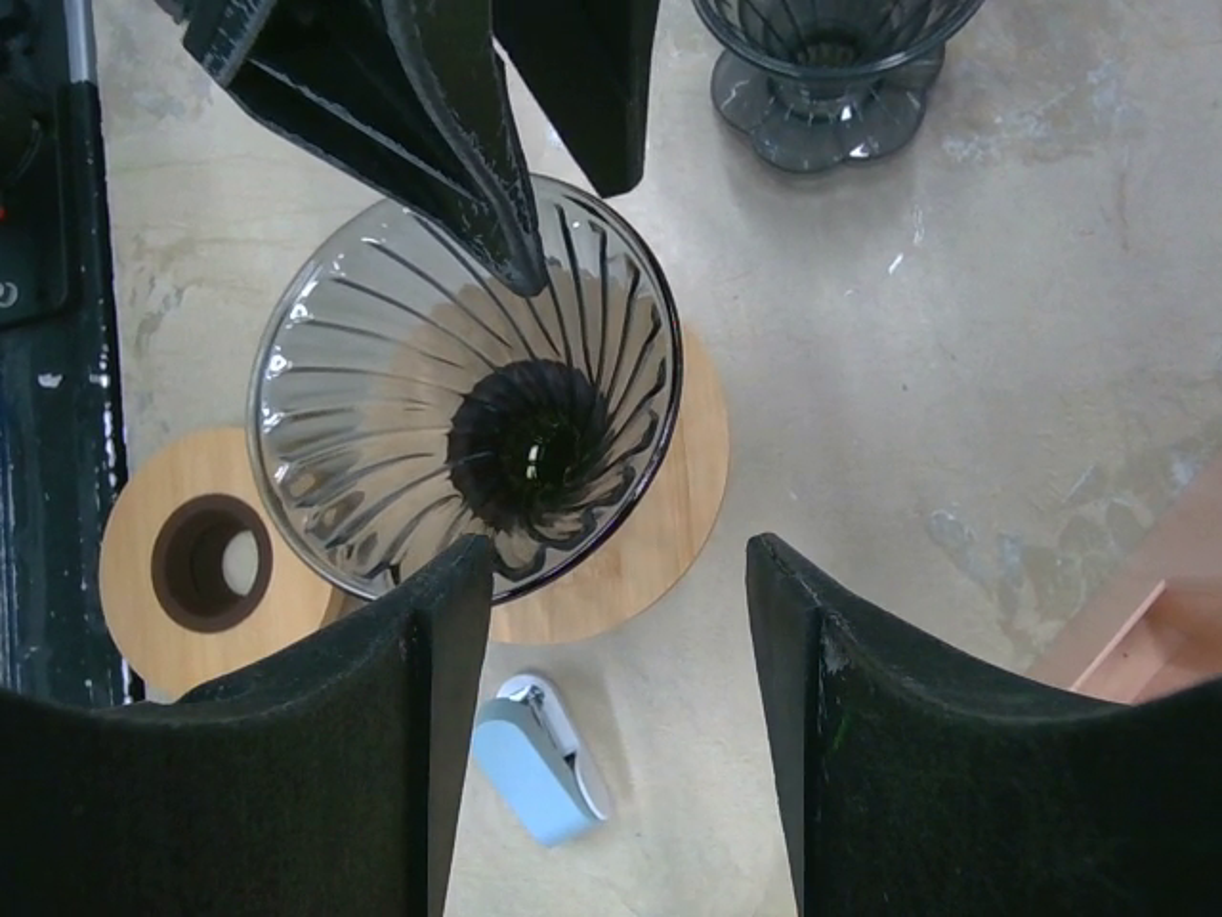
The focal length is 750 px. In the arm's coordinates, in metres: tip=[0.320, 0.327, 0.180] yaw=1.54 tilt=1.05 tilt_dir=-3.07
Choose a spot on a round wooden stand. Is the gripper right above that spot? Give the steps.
Round wooden stand: at (655, 545)
Going straight down, the gripper lands at: (664, 558)
Gap right in the image ≈ -0.002 m
Gap up in the image ≈ 0.004 m
Image right, in the arm's axes = (cos(yaw), sin(yaw)) = (cos(1.54), sin(1.54)) = (0.031, 1.000)
Image up, in the arm's axes = (-sin(yaw), cos(yaw)) = (-1.000, 0.031)
Move = gap right * image right + gap up * image up = -0.002 * (0.031, 1.000) + 0.004 * (-1.000, 0.031) = (-0.004, -0.002) m
Goal = tip + move = (0.320, 0.327) + (-0.004, -0.002) = (0.316, 0.325) m
Distance to move = sqrt((-0.004)^2 + (-0.002)^2) = 0.004 m
Lined up (within 0.02 m)? 0.004 < 0.02, so yes
